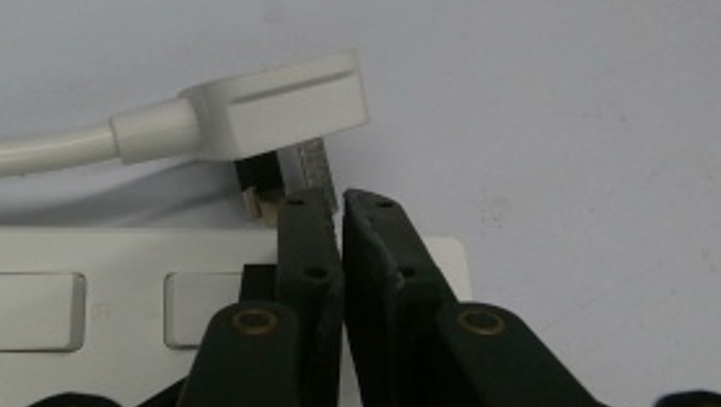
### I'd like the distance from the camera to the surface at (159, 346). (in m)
0.098

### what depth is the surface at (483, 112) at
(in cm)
16.5

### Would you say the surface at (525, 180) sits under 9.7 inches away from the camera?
Yes

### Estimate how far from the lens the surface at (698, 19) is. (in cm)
20.4

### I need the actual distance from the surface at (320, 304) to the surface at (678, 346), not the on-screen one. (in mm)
126

